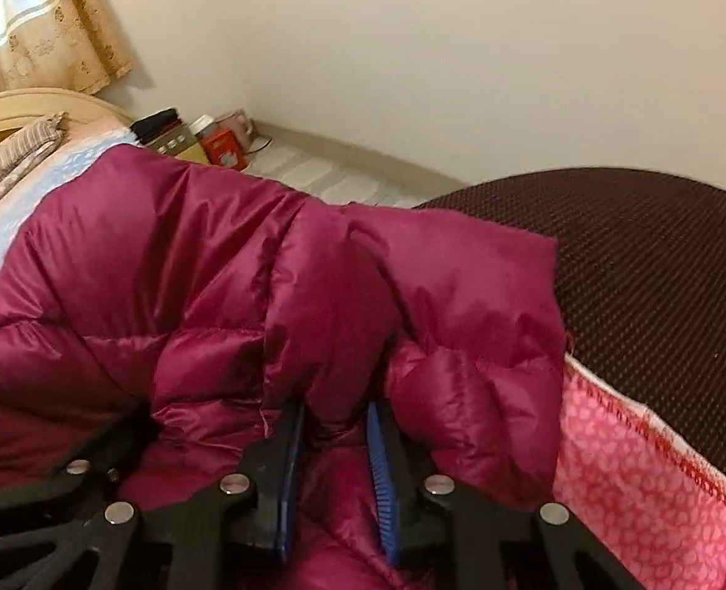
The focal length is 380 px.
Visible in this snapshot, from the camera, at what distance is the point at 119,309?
0.355 ft

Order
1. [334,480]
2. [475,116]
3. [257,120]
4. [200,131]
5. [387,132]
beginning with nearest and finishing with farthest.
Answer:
1. [334,480]
2. [475,116]
3. [387,132]
4. [200,131]
5. [257,120]

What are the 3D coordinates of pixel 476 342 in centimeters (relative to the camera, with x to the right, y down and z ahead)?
(3.8, 1.6, 12.4)

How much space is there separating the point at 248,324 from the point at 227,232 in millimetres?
31

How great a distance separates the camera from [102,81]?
48.65 inches

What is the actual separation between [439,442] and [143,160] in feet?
0.47

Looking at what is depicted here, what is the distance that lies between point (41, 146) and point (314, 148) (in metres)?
1.20

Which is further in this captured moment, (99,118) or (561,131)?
(99,118)

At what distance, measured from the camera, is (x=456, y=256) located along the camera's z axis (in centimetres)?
13.2

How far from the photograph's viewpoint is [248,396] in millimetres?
116

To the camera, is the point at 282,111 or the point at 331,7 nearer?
the point at 331,7

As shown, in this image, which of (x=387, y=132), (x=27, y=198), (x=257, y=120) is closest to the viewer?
(x=27, y=198)

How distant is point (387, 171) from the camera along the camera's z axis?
139.5cm

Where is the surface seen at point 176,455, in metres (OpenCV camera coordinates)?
(-0.061, 0.053, 0.106)

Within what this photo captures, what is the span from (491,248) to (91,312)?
14.4 centimetres

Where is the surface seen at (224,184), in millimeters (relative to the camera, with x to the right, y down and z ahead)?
(-49, -40, 127)

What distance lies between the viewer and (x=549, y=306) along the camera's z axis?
129 millimetres

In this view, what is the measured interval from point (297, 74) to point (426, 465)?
162.6 centimetres

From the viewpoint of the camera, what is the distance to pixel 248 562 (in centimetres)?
6.4

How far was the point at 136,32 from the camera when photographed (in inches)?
49.52

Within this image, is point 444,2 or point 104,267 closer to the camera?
point 104,267

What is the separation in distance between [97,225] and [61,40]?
1.89 m

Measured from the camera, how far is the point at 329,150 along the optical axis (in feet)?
5.19
